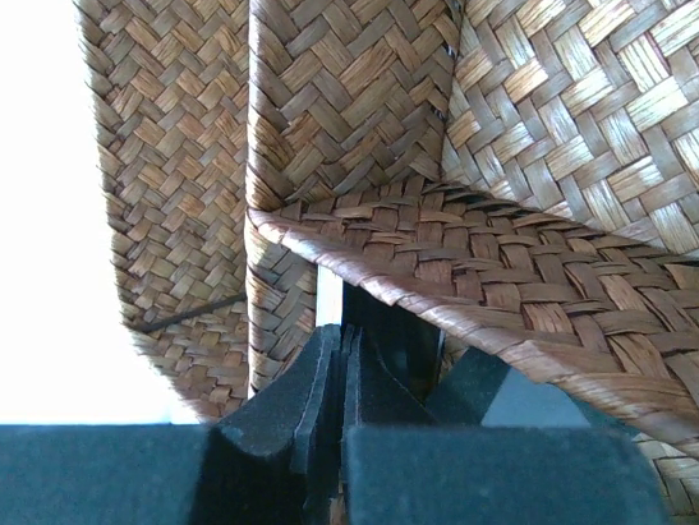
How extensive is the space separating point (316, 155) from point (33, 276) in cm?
33.0

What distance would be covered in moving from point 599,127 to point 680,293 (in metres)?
0.050

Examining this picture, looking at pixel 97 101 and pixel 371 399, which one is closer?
pixel 371 399

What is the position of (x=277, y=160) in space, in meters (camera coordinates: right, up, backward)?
(-0.017, 0.025, -0.122)

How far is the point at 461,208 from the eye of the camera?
148mm

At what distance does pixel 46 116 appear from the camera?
335mm

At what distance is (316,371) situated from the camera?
104 mm

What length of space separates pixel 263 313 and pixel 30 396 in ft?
1.221

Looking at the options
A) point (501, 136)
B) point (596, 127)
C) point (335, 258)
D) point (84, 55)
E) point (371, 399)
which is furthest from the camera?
point (84, 55)

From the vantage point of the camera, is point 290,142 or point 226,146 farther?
point 226,146

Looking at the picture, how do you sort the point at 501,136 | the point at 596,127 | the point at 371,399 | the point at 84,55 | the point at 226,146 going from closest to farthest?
the point at 371,399 < the point at 596,127 < the point at 501,136 < the point at 84,55 < the point at 226,146

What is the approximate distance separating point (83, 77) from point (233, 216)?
86mm

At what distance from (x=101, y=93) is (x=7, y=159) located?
0.621 ft

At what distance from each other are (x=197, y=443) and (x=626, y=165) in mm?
132

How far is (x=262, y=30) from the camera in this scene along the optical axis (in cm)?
10.8

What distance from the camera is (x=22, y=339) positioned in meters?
0.385

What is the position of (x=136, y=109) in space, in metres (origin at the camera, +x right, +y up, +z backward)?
(-0.084, 0.060, -0.200)

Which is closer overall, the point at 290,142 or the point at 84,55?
the point at 290,142

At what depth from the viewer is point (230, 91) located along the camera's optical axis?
22.8cm

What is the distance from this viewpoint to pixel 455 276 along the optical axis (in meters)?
0.108

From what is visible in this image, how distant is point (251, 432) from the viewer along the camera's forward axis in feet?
0.238

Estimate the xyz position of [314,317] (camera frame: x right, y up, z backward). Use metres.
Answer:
(-0.010, -0.016, -0.146)

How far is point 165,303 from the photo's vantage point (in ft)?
0.763
